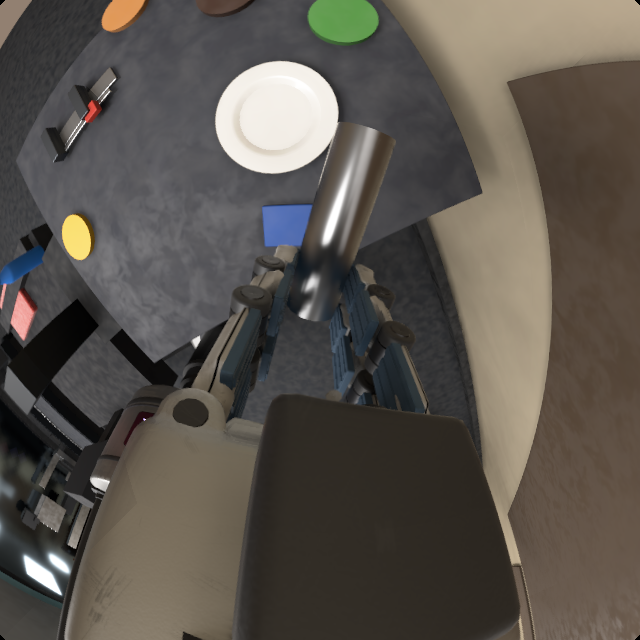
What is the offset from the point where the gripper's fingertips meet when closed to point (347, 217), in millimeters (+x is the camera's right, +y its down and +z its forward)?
(16, -43, -23)

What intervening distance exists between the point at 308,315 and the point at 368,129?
0.106m

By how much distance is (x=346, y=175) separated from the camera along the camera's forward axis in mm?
116

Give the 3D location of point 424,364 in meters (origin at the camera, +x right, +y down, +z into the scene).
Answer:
(0.634, 0.270, 1.546)

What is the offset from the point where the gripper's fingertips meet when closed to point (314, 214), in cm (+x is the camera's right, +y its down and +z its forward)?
(0.0, -4.7, -1.6)

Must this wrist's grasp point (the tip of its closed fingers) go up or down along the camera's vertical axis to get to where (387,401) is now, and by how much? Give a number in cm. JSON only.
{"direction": "down", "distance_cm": 3.5}

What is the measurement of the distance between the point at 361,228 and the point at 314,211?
2.6 cm

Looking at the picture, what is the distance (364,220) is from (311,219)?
0.091 feet

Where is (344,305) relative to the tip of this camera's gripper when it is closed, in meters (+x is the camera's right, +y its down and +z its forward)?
(0.018, -0.002, 0.018)

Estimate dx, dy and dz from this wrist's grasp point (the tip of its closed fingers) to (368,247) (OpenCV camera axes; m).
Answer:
(0.219, -0.316, 1.017)

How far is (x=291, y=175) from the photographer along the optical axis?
1.064 ft

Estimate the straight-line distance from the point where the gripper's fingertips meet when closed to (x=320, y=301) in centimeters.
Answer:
0.5

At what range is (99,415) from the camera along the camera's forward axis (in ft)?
3.470

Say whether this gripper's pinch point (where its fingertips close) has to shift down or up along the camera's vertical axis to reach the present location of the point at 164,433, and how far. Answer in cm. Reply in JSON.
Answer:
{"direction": "down", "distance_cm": 2.9}

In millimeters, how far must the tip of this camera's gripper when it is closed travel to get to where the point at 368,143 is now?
90

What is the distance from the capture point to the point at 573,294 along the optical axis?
0.270 meters

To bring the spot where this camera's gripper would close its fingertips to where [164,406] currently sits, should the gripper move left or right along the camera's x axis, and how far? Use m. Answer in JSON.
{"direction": "left", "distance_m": 0.030}

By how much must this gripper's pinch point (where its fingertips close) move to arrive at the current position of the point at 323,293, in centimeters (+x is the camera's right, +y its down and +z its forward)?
(0.5, -0.7, 0.0)

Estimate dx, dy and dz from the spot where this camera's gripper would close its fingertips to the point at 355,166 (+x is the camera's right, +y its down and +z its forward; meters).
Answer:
(0.019, -0.065, -0.037)

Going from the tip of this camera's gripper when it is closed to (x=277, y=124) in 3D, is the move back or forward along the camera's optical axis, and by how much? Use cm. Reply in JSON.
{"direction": "forward", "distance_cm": 13.2}
